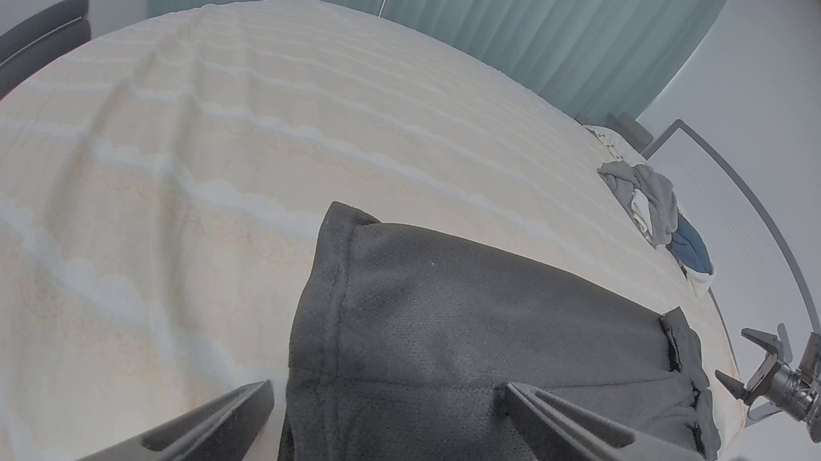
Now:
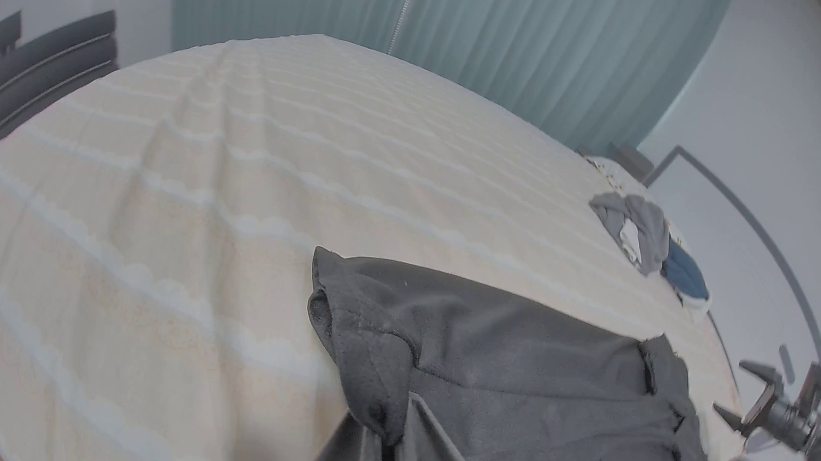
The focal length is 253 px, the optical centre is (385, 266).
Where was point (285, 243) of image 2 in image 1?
[281, 211]
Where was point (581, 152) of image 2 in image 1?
[579, 121]
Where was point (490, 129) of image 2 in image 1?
[494, 90]
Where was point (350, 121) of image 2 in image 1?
[348, 73]
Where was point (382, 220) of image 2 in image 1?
[401, 180]
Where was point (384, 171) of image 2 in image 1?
[395, 125]
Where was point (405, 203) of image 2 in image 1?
[425, 162]
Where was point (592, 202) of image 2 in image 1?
[601, 171]
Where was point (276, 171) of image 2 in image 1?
[264, 124]
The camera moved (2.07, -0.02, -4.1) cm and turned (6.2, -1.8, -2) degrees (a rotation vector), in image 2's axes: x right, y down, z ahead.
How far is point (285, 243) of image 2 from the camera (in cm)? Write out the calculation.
Match in image 1: (281, 211)
Lens distortion: small
Without the rotation = (281, 211) rotated by (-6.2, 1.8, 2) degrees = (293, 236)
Disparity in x = 293 − 285 = 8 px, too small to triangulate
Depth by eye ≈ 16.4 cm
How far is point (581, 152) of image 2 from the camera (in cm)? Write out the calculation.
Match in image 1: (579, 121)
Lens distortion: too large to triangulate
Depth by eye ≈ 132.5 cm
